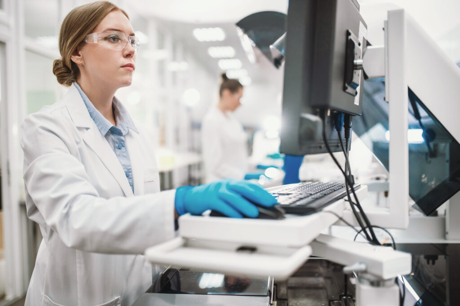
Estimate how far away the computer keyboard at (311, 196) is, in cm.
69.6
